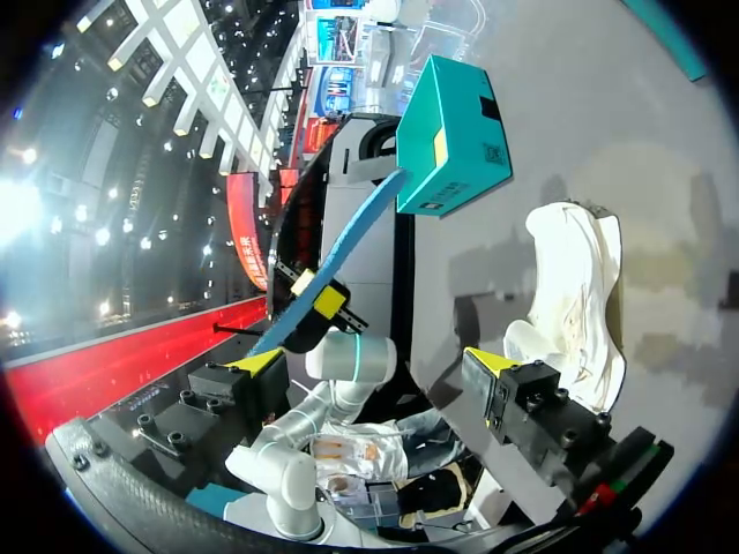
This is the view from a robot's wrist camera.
Query: Would the surface at (358,294) be farther from the viewpoint than the surface at (173,336)?
Result: No.
Query: Please tell me the depth of the surface at (184,193) as seen from the camera.
Result: 14.6 feet.
Query: Range to the surface at (341,320)?
Result: 1.0 feet.
